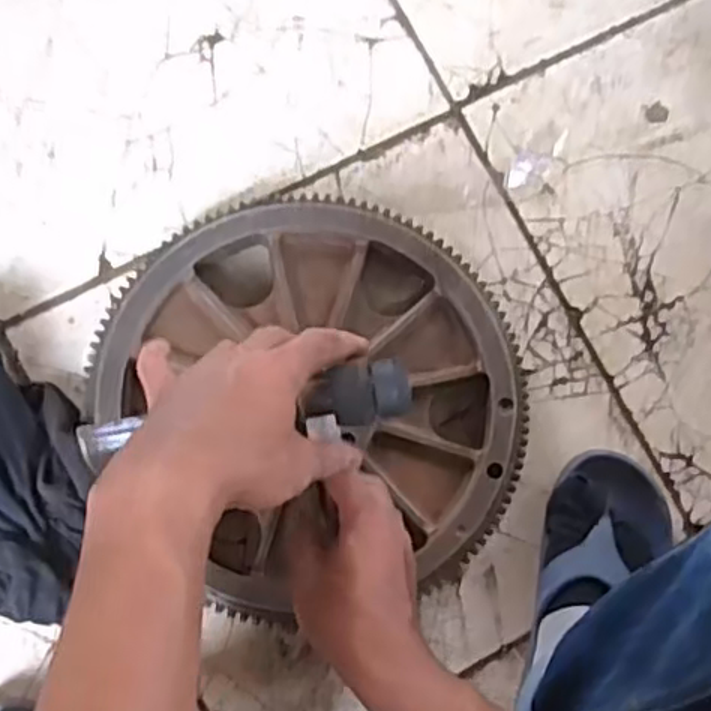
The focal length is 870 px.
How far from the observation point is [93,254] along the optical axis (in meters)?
0.725

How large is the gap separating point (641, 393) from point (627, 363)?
0.027 m

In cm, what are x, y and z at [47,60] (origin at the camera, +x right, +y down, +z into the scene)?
(-23.8, -22.4, 76.6)

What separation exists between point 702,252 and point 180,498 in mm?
550

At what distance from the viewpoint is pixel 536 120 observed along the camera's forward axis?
2.465 ft

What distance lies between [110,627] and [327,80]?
0.565 meters

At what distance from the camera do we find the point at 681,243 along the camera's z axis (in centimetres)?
72.8

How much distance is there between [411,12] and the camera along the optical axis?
2.533ft

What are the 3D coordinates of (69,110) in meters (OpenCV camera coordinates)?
(-0.221, -0.186, 0.757)

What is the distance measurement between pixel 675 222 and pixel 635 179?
5.0 centimetres

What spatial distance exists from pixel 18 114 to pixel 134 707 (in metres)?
0.595

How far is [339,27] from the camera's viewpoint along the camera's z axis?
0.770 m

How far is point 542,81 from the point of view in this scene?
2.497ft

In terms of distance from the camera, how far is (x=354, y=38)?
0.767 m

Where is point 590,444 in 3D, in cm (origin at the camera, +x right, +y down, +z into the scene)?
(19.2, 7.4, 68.6)

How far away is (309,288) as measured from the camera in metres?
0.677

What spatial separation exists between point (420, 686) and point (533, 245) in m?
0.439

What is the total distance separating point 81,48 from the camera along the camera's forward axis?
2.525 ft
